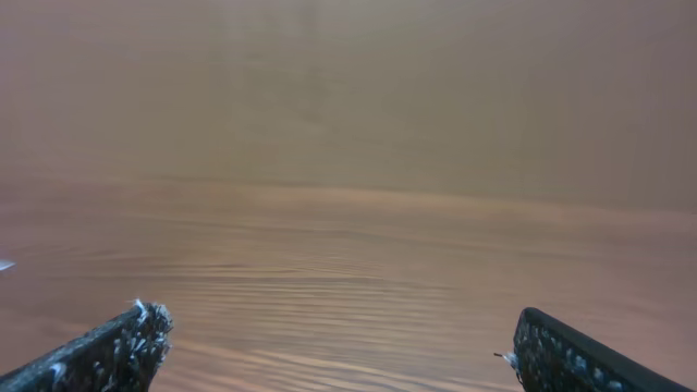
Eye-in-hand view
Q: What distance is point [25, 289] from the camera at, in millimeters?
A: That's 401 mm.
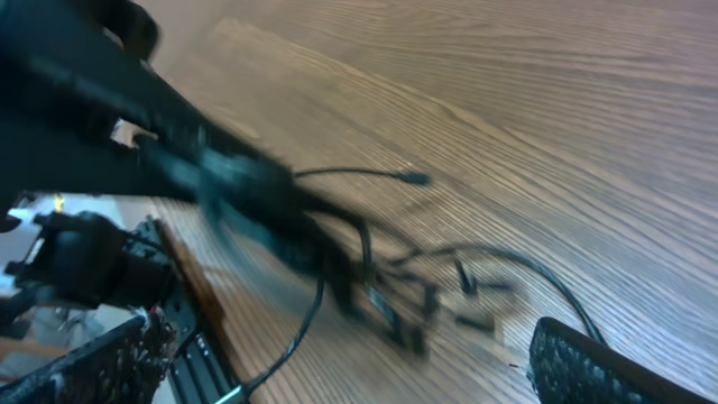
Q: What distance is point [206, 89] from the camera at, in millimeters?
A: That's 709 mm.
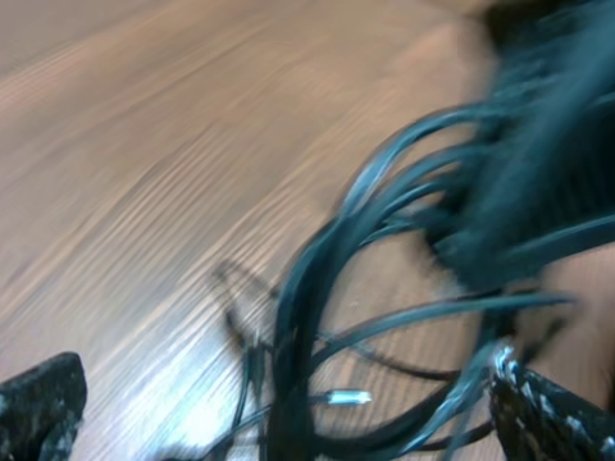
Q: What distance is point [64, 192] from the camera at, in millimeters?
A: That's 412 mm.
